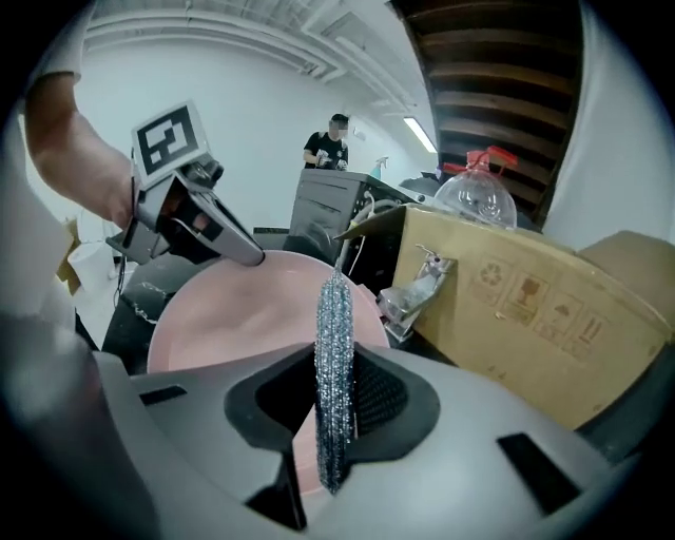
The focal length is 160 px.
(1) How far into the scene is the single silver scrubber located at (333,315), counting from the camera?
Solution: Around 3.3 in.
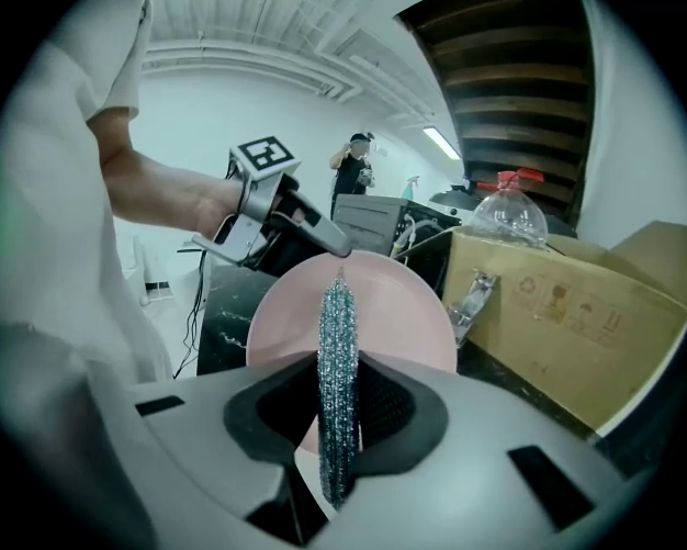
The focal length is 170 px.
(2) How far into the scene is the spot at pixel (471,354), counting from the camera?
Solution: Around 11.4 in.
